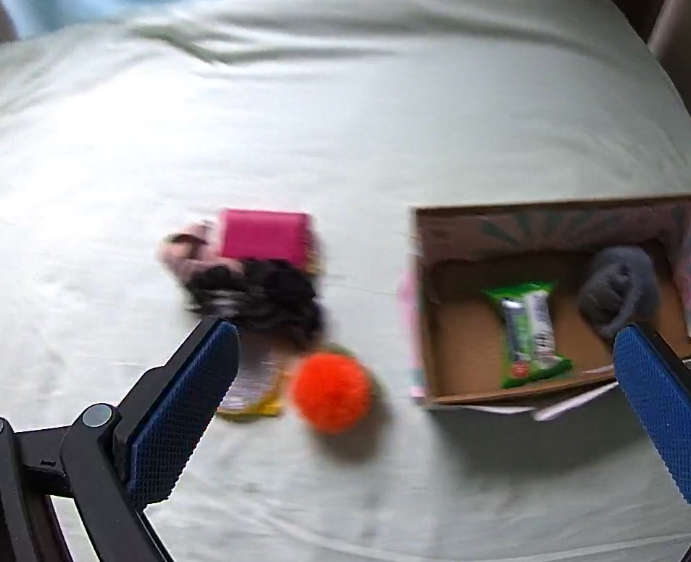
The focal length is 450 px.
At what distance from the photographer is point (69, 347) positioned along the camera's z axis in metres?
0.445

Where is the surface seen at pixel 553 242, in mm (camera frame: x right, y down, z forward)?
(209, -35, 414)

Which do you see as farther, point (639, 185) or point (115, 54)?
point (115, 54)

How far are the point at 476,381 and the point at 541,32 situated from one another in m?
0.533

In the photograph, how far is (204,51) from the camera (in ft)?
1.956

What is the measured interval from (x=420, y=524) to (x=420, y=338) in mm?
182

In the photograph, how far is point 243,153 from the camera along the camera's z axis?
1.734 ft

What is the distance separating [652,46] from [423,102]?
597 millimetres

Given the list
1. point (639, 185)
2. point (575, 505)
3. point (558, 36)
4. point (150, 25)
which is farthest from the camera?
point (150, 25)

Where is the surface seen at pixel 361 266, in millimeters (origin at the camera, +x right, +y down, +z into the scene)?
(17, -16, 464)

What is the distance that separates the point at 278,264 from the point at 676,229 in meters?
0.408

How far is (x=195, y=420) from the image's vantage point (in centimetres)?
9.5

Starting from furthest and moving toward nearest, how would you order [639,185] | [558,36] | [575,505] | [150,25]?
[150,25] > [558,36] > [639,185] > [575,505]

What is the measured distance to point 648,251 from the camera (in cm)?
41.6

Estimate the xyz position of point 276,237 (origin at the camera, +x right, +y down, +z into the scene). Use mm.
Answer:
(-69, -42, 442)

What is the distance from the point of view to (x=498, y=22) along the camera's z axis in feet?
1.851

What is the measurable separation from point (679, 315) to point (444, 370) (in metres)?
0.263

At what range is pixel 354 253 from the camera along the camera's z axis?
0.469m

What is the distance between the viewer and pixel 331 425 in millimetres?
372

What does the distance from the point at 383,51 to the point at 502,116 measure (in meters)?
0.200

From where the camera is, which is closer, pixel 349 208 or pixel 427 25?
pixel 349 208

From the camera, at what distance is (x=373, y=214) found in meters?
0.486
